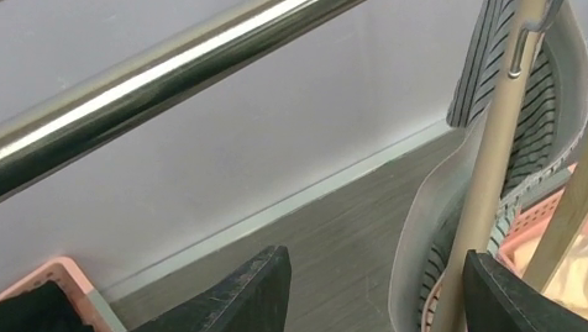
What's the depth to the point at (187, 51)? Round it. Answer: Its depth is about 9 centimetres.
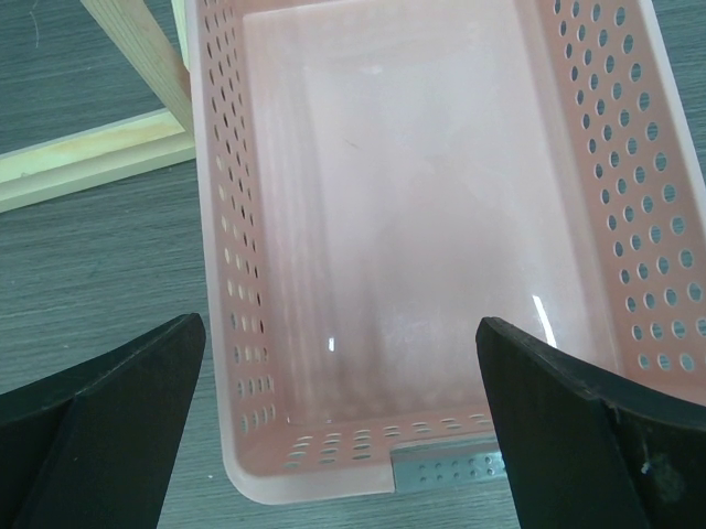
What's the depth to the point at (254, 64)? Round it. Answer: Its depth is about 31 centimetres.
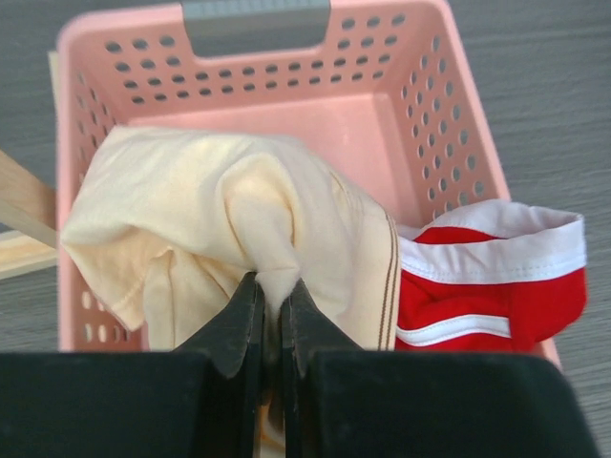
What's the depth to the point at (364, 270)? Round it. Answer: Its depth is about 17 centimetres.
